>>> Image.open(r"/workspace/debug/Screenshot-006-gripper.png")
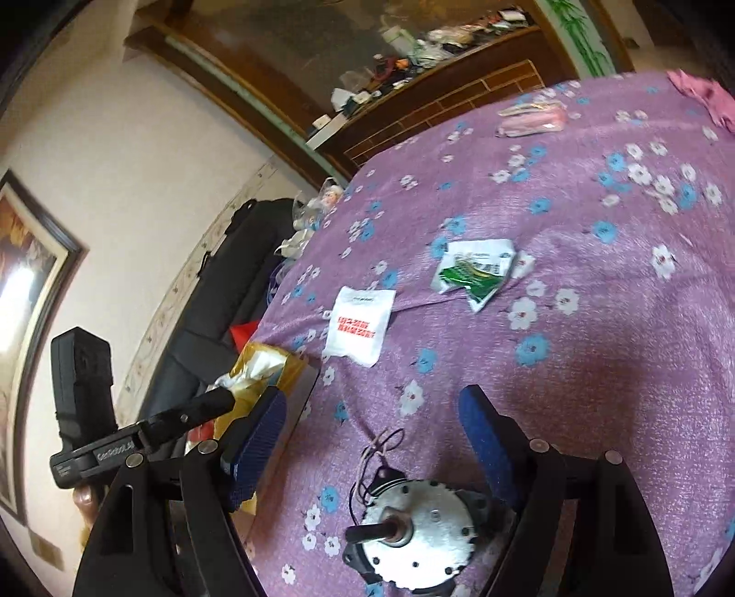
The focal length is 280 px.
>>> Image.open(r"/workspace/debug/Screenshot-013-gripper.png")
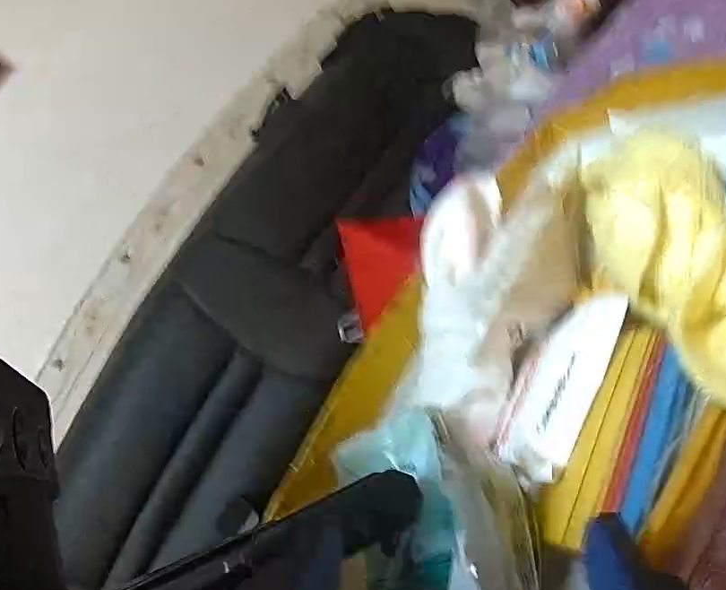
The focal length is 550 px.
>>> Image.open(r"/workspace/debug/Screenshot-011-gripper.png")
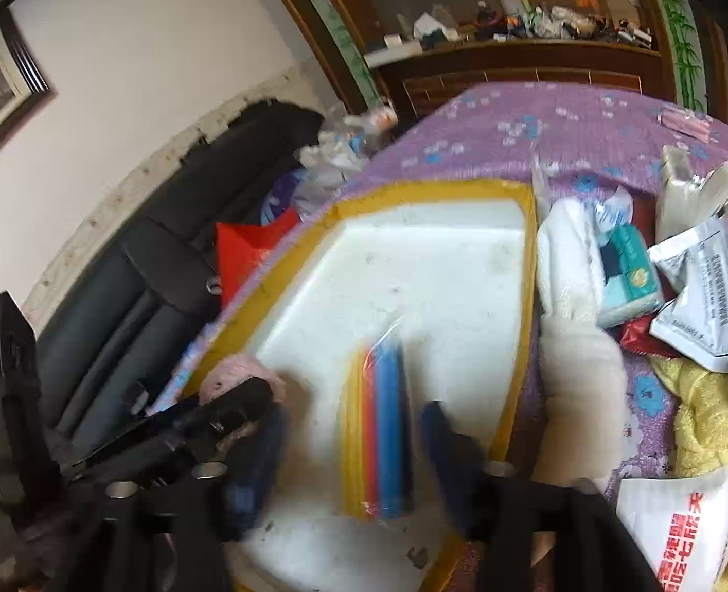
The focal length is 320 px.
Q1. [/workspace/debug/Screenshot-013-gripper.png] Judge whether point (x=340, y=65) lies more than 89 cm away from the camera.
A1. Yes.

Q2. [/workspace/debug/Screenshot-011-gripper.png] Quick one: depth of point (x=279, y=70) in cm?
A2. 127.4

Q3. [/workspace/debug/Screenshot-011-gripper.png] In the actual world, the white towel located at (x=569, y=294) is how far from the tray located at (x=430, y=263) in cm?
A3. 11.7

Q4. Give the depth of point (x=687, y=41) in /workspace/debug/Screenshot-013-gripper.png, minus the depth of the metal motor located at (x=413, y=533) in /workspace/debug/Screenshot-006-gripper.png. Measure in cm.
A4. 22.2

